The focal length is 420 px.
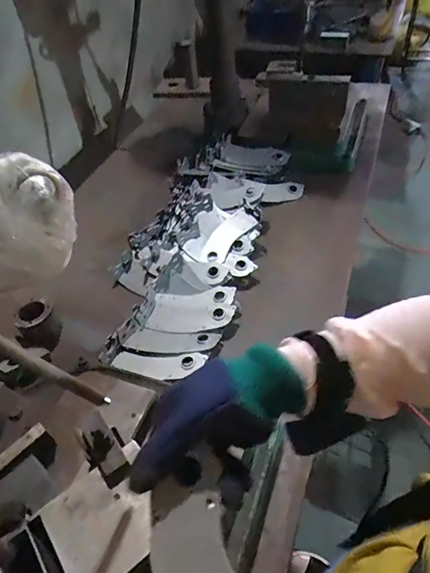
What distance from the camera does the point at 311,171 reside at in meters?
1.242

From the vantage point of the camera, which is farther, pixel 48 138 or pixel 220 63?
pixel 48 138

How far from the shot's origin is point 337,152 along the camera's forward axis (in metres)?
1.210

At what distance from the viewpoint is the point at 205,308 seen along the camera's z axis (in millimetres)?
811

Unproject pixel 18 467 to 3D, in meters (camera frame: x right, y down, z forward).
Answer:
(-0.254, 0.235, 0.540)

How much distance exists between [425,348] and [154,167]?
129.2cm

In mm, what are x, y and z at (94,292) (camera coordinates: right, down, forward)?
(-259, 14, 895)

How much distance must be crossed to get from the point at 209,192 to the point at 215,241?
16.4cm

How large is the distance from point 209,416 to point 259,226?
2.192ft

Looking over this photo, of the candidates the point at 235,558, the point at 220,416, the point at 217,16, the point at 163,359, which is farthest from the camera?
the point at 217,16

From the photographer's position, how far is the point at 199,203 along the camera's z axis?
0.959 meters

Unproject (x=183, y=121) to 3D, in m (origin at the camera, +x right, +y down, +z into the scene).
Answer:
(-0.097, -0.513, 1.297)

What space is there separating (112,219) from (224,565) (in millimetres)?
1062

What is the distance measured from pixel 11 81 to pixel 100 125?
0.430m

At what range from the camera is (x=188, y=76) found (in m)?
1.562

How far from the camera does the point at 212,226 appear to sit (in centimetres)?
93.9

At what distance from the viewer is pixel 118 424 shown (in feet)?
2.025

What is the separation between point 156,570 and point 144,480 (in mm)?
63

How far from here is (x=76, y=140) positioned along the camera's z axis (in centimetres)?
174.6

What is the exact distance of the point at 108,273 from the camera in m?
0.902

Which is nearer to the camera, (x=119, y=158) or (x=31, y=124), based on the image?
(x=119, y=158)

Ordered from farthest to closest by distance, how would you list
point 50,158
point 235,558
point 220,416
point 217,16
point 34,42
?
1. point 50,158
2. point 34,42
3. point 217,16
4. point 235,558
5. point 220,416

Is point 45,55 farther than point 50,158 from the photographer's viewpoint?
No
